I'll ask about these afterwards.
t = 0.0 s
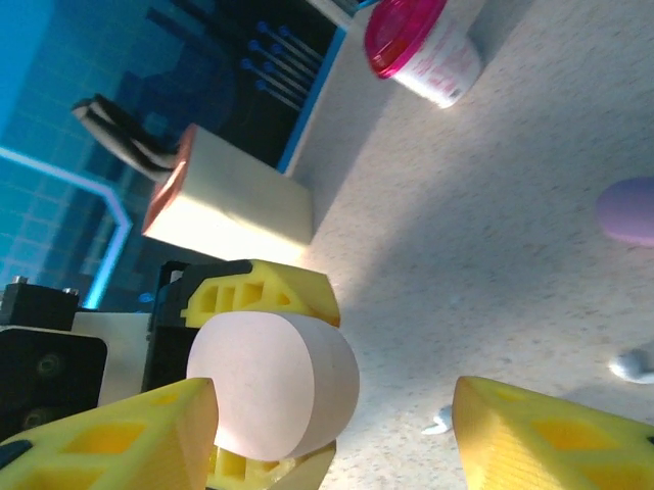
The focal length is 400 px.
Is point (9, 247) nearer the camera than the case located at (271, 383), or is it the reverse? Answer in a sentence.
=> Of point (9, 247) and the case located at (271, 383), the one in front from the camera's view is the case located at (271, 383).
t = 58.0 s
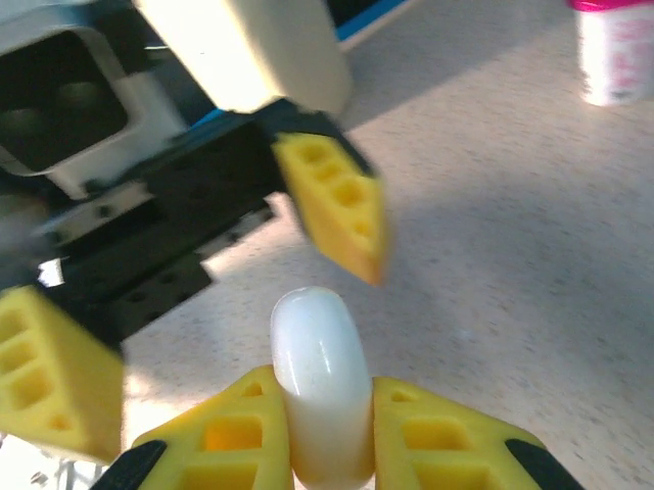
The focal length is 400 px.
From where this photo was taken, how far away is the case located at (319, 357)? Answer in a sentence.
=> Looking through the camera, the case located at (319, 357) is about 0.080 meters away.
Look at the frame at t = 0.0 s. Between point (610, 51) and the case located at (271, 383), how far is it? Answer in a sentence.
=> The straight-line distance between the case located at (271, 383) and point (610, 51) is 0.382 meters.
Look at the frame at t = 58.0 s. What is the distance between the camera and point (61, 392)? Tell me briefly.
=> Point (61, 392) sits 0.115 meters from the camera.
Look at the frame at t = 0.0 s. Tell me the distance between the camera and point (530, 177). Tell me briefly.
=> The picture puts point (530, 177) at a depth of 0.341 meters.
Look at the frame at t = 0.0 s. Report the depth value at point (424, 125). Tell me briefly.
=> The z-distance from the camera to point (424, 125) is 0.475 meters.
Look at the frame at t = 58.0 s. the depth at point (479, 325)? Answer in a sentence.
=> By my estimate, point (479, 325) is 0.266 meters from the camera.
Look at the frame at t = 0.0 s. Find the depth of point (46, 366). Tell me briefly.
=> The picture puts point (46, 366) at a depth of 0.135 meters.
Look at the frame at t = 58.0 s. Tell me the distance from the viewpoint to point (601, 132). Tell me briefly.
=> Point (601, 132) is at a depth of 0.311 meters.
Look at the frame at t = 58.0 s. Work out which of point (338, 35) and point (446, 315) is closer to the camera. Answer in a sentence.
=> For point (338, 35) versus point (446, 315), closer to the camera is point (446, 315).
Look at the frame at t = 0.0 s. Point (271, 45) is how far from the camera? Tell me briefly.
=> The camera sees point (271, 45) at a depth of 0.744 meters.
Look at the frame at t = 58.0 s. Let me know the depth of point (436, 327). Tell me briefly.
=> The camera sees point (436, 327) at a depth of 0.278 meters.
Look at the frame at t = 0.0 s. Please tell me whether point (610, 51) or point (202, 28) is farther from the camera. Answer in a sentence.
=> Out of point (610, 51) and point (202, 28), the one further from the camera is point (202, 28).
